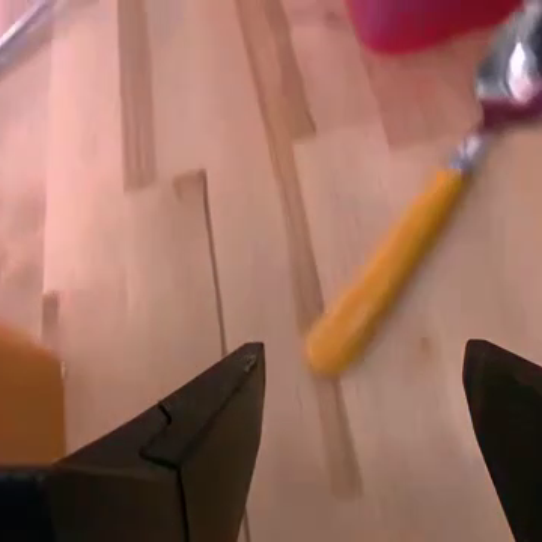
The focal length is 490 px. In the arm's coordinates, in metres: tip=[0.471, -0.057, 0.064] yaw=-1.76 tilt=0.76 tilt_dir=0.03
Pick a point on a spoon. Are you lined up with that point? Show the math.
Spoon: pixel (532, 65)
Spot straight below the gripper: (391, 405)
Gap right in the picture ≈ 0.066 m
Gap up in the picture ≈ 0.130 m
Picture right, in the arm's axes = (cos(yaw), sin(yaw)) = (cos(-1.76), sin(-1.76)) = (-0.188, -0.982)
Picture up, in the arm's axes = (-sin(yaw), cos(yaw)) = (0.982, -0.188)
Move = gap right * picture right + gap up * picture up = 0.066 * (-0.188, -0.982) + 0.130 * (0.982, -0.188) = (0.115, -0.089) m
New position = tip + move = (0.471, -0.057) + (0.115, -0.089) = (0.586, -0.146) m
Length of the move = sqrt(0.115^2 + (-0.089)^2) = 0.145 m
Lined up (within 0.02 m)? 0.145 >= 0.02, so no
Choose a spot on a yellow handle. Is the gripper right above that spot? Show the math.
Yellow handle: pixel (341, 333)
Spot straight below the gripper: (391, 405)
Gap right in the picture ≈ -0.017 m
Gap up in the picture ≈ 0.026 m
Picture right, in the arm's axes = (cos(yaw), sin(yaw)) = (cos(-1.76), sin(-1.76)) = (-0.188, -0.982)
Picture up, in the arm's axes = (-sin(yaw), cos(yaw)) = (0.982, -0.188)
Move = gap right * picture right + gap up * picture up = -0.017 * (-0.188, -0.982) + 0.026 * (0.982, -0.188) = (0.029, 0.012) m
New position = tip + move = (0.471, -0.057) + (0.029, 0.012) = (0.500, -0.045) m
Length of the move = sqrt(0.029^2 + 0.012^2) = 0.031 m
Lined up (within 0.02 m)? 0.031 >= 0.02, so no
